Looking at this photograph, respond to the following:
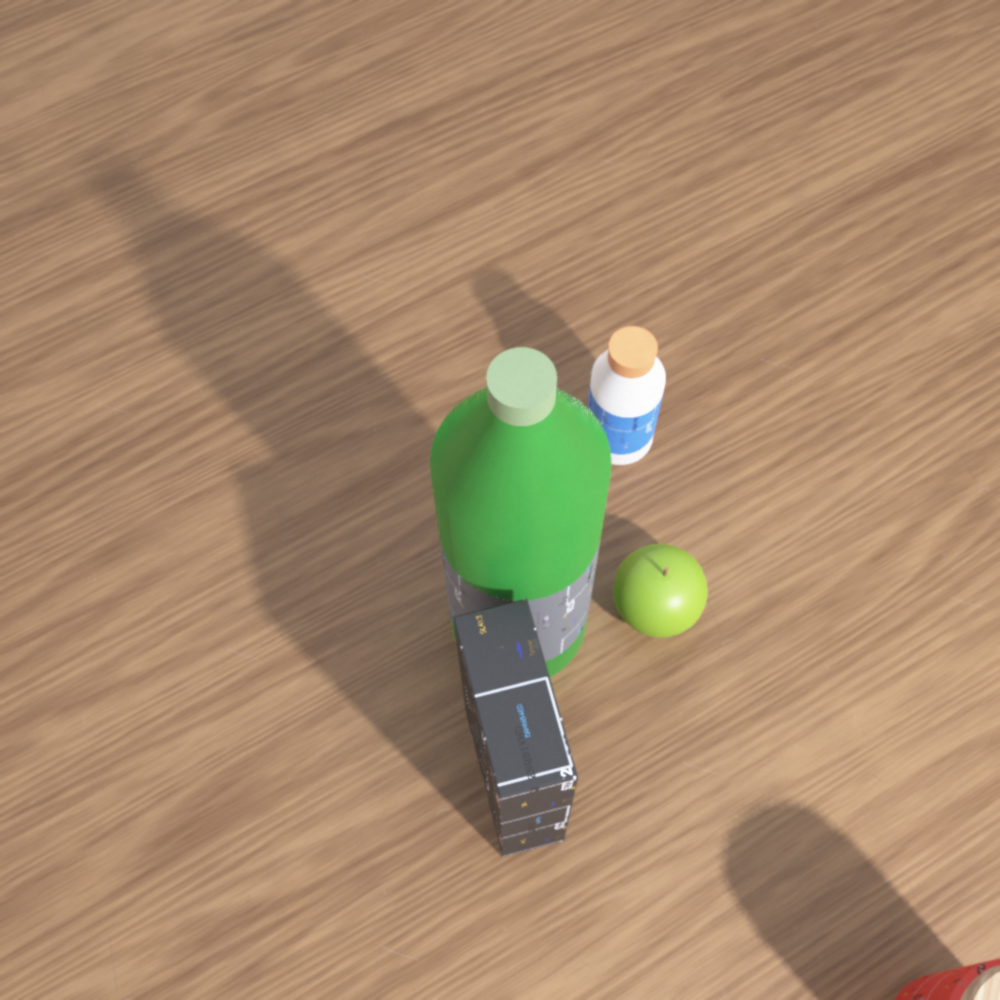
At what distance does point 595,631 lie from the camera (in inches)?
31.69

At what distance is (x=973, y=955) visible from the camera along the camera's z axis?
0.720 meters

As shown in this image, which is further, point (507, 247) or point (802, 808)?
point (507, 247)

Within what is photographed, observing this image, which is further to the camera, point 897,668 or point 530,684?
point 897,668

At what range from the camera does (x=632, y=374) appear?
762 mm

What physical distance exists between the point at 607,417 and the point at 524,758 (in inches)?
11.11

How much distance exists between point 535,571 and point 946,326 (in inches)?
17.75

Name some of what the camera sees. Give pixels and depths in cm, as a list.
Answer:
- bottle (522, 500): 56.4 cm

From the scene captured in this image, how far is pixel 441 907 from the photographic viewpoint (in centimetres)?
73.4

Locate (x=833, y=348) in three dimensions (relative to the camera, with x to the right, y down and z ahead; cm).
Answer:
(24.1, -10.9, 89.3)

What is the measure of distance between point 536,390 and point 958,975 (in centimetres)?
37.1

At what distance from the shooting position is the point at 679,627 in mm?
770

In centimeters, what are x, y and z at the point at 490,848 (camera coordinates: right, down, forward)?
(-0.6, 21.1, 74.8)

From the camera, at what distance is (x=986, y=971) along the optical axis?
60.0 centimetres

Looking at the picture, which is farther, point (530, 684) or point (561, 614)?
point (561, 614)

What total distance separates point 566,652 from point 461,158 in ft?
1.383

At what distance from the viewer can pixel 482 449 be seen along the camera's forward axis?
55.5 cm

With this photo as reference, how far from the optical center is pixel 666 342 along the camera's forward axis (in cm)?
89.7
